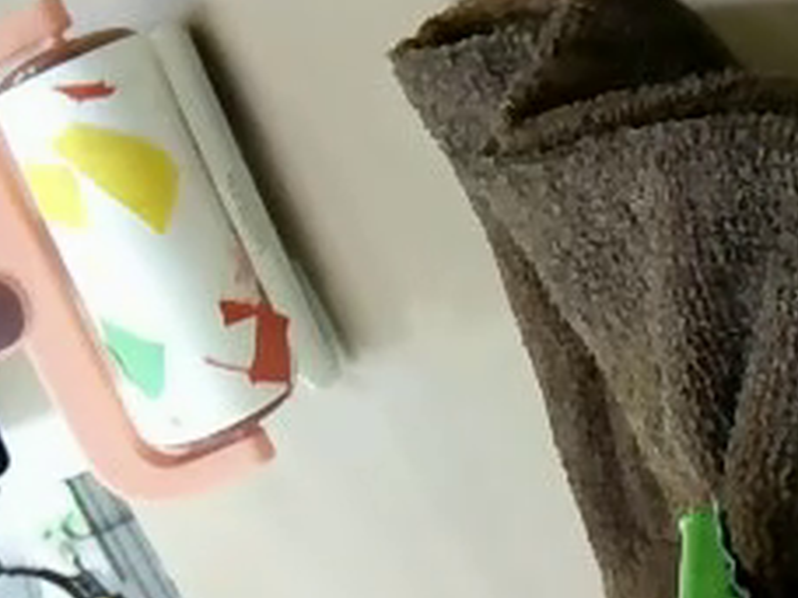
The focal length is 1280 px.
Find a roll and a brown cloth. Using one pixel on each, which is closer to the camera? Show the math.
Roll: pixel (187, 326), depth ≈ 30.6 cm
Brown cloth: pixel (740, 257), depth ≈ 13.1 cm
Depths: 13.1 < 30.6
Closer: brown cloth
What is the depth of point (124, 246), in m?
0.299
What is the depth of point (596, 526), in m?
0.222
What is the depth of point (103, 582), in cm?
198.5
